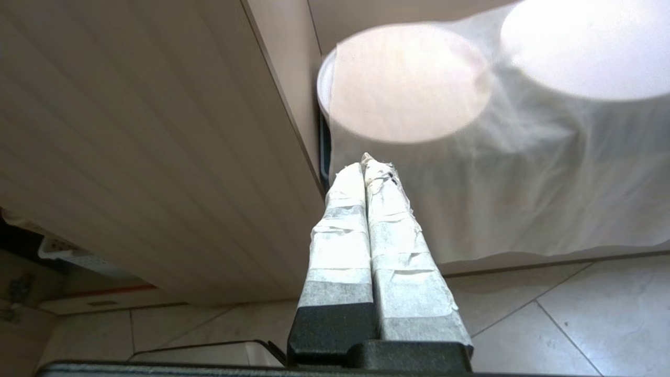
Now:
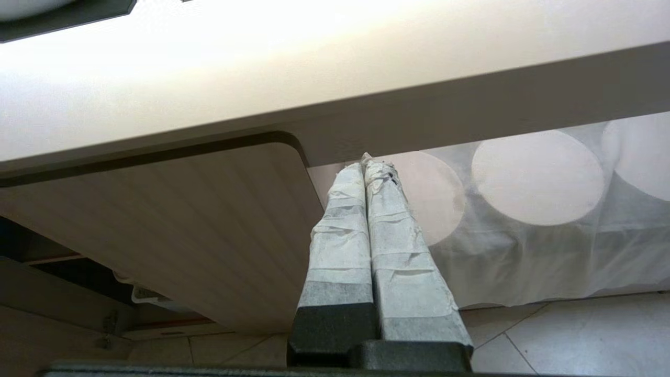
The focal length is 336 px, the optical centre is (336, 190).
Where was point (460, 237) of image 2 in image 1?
[488, 126]
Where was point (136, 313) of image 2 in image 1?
[62, 279]
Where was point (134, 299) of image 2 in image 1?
[41, 254]
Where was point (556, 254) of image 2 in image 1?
[635, 159]
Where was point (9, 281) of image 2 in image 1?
out of view
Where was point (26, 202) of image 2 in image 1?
out of view
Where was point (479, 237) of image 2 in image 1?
[517, 129]
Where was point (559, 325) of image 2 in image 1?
[609, 290]
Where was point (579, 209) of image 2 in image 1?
out of view
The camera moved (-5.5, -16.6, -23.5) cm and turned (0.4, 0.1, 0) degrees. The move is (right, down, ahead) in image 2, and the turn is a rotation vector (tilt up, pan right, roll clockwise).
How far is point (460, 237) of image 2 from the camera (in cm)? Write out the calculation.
In image 1: (488, 126)
Lens distortion: small
Corrected for the turn = (488, 126) rotated by (-0.4, -0.1, 0) degrees = (487, 128)
Parallax in y = 128 - 237 = -109 px
Pixels from centre = 128 - 190 = -62 px
Depth = (focal length · move down - pixels from centre · move ahead) / parallax = (336 · (-16.6) - (-62) · (-23.5)) / (-109) = (-5577.6 - 1457) / (-109) = -7034.6 / (-109) = 64.5 cm
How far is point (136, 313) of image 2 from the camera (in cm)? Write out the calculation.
In image 1: (62, 279)
Lens distortion: small
Corrected for the turn = (62, 279) rotated by (-0.4, -0.1, 0) degrees = (61, 282)
Parallax in x = 61 - 136 = -75 px
Pixels from centre = 61 - 336 = -275 px
Depth = (focal length · move right - pixels from centre · move ahead) / parallax = (336 · (-5.5) - (-275) · (-23.5)) / (-75) = (-1848 - 6462.5) / (-75) = -8310.5 / (-75) = 110.8 cm
